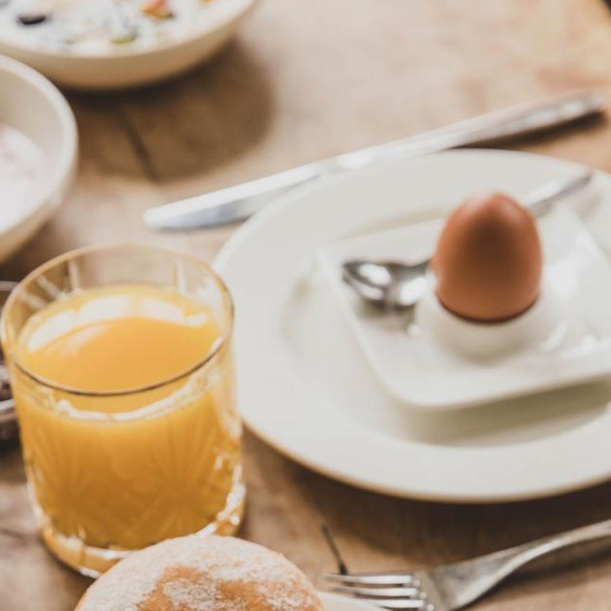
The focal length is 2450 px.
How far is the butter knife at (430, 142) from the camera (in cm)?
107.4
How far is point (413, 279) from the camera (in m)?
0.974
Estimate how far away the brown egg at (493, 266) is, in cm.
93.2
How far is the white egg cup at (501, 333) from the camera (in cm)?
94.2
